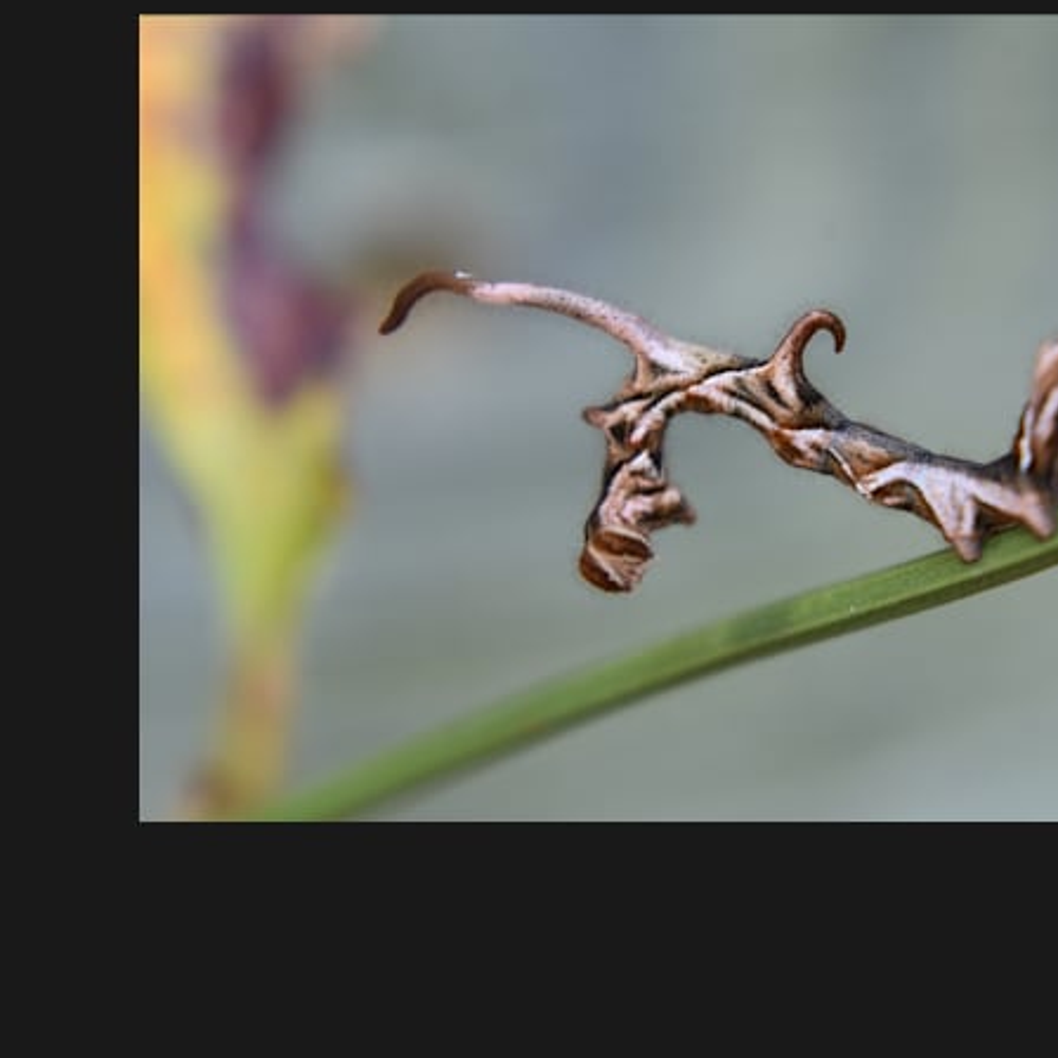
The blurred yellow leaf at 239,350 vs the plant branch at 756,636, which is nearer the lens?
the plant branch
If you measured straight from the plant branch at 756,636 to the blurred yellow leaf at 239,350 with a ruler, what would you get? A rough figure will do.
roughly 4 centimeters
